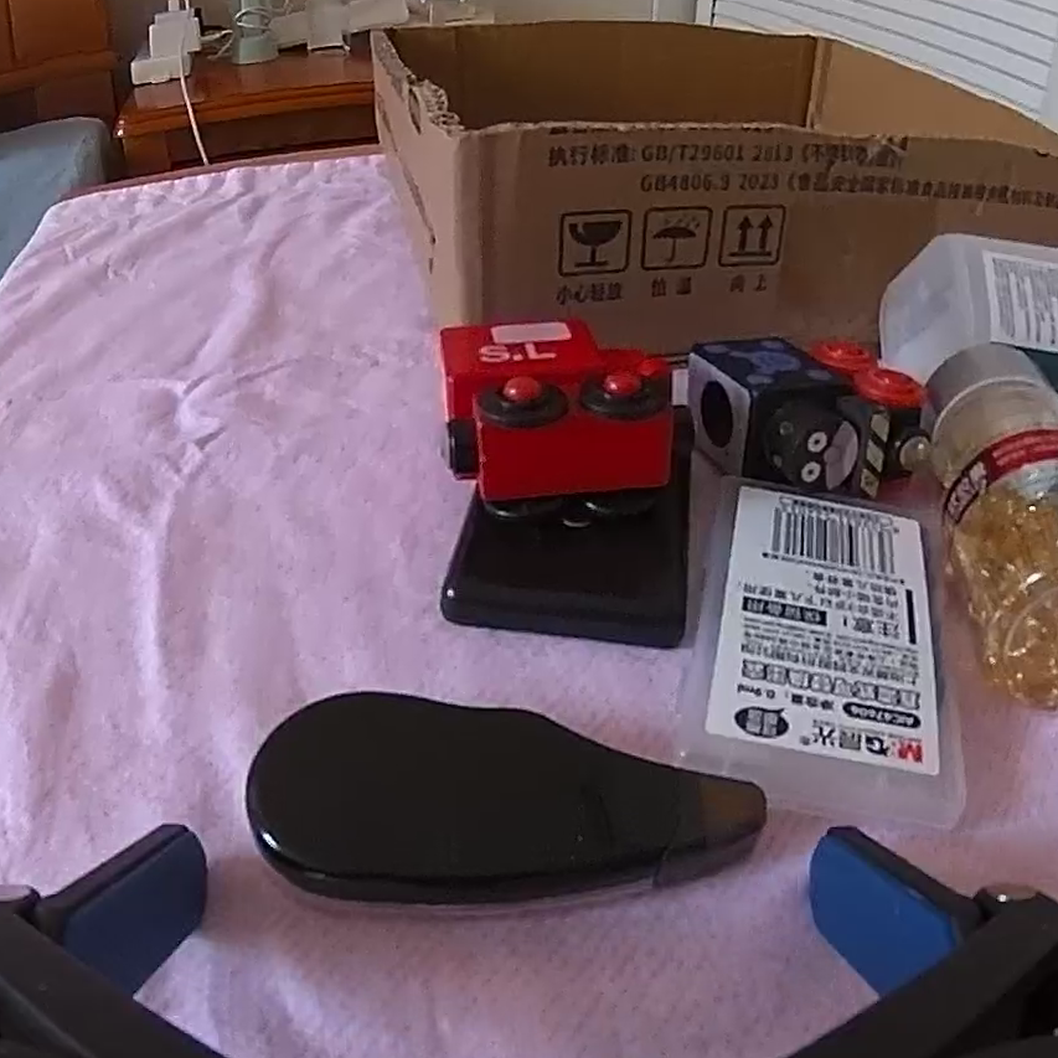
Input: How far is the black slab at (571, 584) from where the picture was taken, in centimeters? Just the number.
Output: 19.1
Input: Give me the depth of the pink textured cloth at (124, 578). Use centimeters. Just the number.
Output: 20.5
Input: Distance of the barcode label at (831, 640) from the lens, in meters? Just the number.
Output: 0.177
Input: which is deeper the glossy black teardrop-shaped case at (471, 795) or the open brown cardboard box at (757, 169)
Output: open brown cardboard box
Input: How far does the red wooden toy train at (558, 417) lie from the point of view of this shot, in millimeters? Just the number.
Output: 185
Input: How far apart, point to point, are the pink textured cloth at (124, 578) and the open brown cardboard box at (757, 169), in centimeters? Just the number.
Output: 19.8
